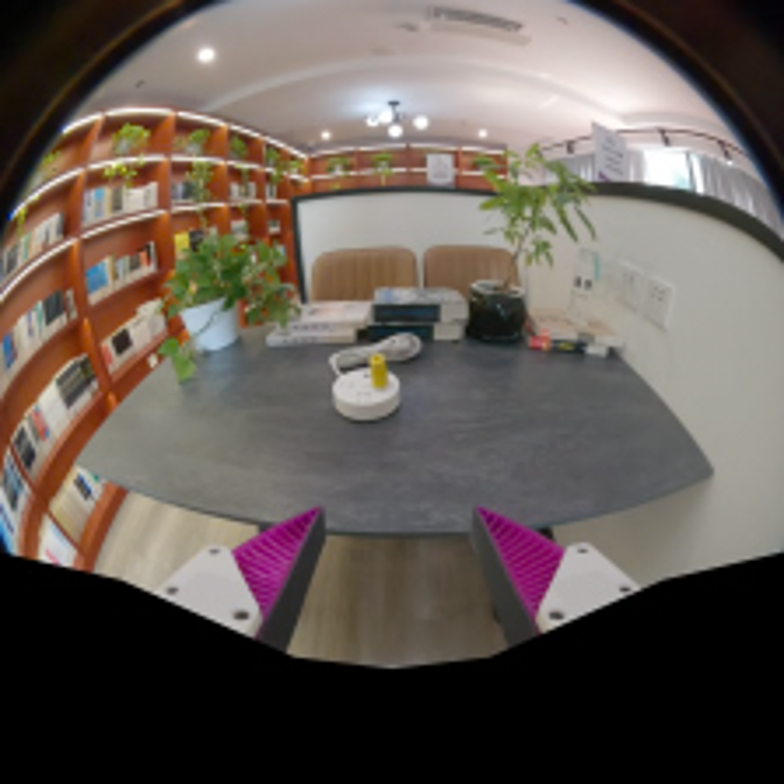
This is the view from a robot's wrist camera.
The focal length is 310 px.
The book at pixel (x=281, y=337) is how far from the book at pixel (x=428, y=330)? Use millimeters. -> 338 mm
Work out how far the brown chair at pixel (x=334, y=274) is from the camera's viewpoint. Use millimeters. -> 1119 mm
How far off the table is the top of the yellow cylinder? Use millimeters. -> 69 mm
